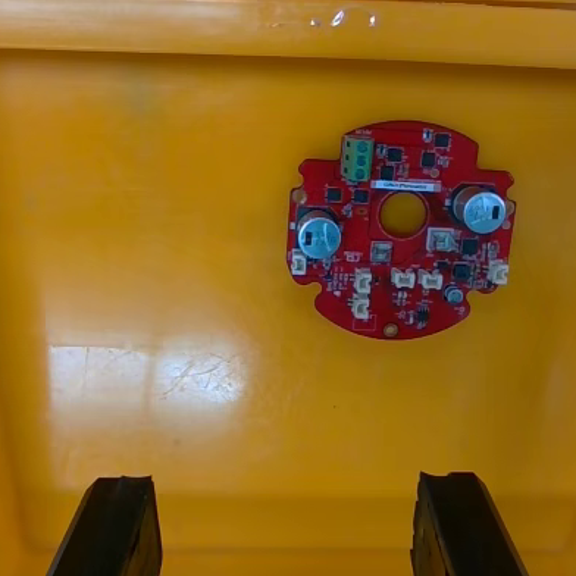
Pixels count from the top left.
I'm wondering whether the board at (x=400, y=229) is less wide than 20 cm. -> yes
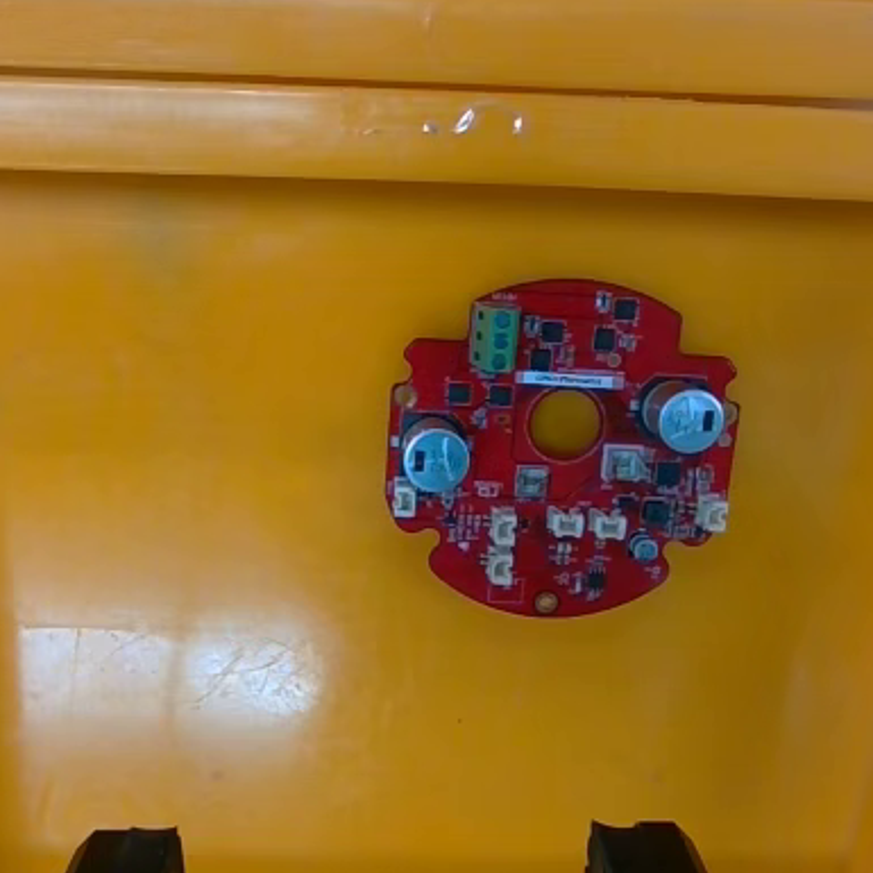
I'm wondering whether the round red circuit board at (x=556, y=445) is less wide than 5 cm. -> no
